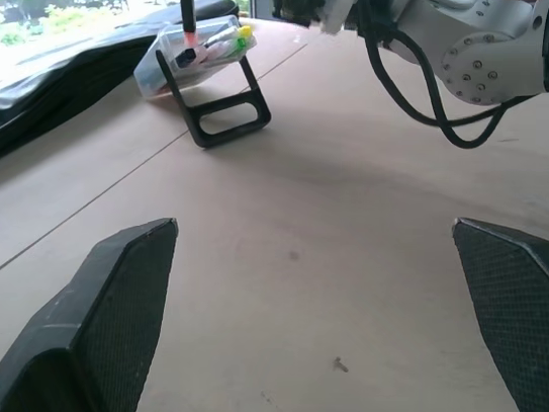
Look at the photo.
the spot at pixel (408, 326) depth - 20 cm
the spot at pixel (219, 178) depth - 31 cm
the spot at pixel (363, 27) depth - 24 cm
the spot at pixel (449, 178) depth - 30 cm
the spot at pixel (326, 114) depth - 40 cm
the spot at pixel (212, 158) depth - 34 cm
